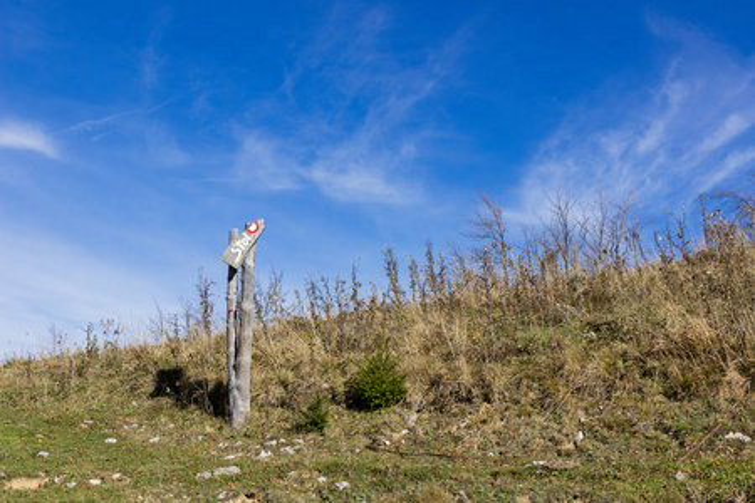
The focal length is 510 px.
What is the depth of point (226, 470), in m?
6.012
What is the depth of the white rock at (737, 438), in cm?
547.3
